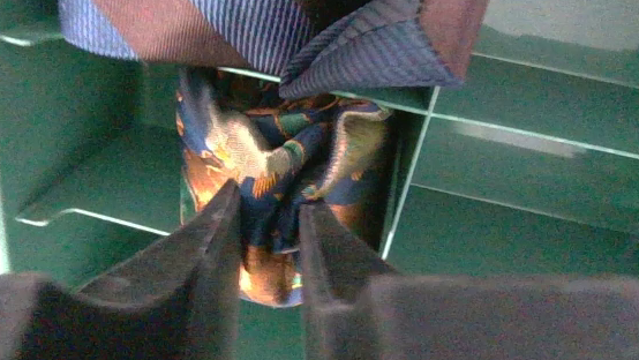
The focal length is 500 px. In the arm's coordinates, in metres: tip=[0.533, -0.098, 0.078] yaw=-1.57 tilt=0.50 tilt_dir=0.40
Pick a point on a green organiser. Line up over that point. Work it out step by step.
Green organiser: at (583, 165)
Spot straight below the gripper: (272, 188)
Offset right in the picture ≈ 0.107 m
Offset up in the picture ≈ -0.013 m (measured in the arm's xy plane; from this camera angle, the point appears above the landing spot)
Picture right, in the arm's axes = (cos(yaw), sin(yaw)) = (cos(-1.57), sin(-1.57)) = (0.001, -1.000)
Picture up, in the arm's axes = (-sin(yaw), cos(yaw)) = (1.000, 0.001)
Move = offset right × picture right + offset up × picture up = 0.107 × (0.001, -1.000) + (-0.013) × (1.000, 0.001) = (-0.013, -0.107) m
Goal = tip + move = (0.533, -0.098) + (-0.013, -0.107) = (0.520, -0.205) m
Length of the move = √((-0.013)² + (-0.107)²) = 0.108 m
Already lined up (within 0.02 m)? 0.108 ≥ 0.02, so no
